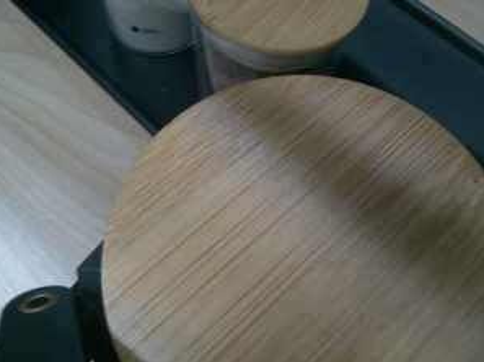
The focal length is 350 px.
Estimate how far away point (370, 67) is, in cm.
22.9
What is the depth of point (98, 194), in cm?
19.8
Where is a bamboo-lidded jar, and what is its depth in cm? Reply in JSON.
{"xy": [263, 38], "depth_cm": 11.9}
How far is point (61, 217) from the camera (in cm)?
19.2
